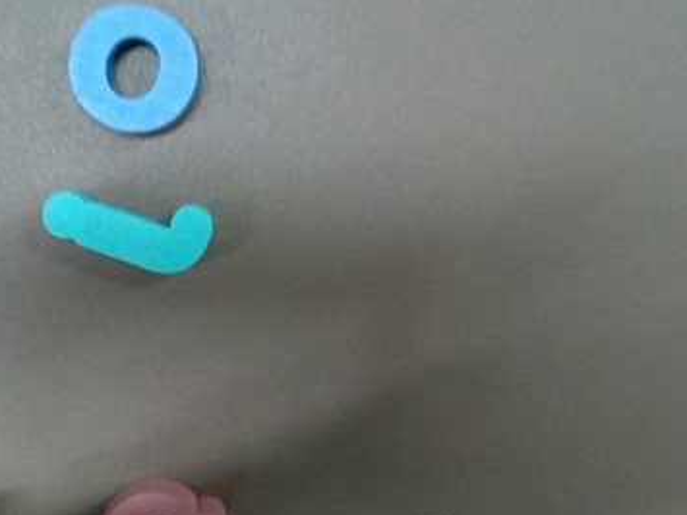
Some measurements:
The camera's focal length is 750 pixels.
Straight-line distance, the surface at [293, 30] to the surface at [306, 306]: 2.2 inches.
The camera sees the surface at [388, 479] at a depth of 6.6 inches.
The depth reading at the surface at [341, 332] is 6.3 inches.
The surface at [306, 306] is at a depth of 6.3 inches.
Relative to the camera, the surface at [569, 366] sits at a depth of 6.7 inches.
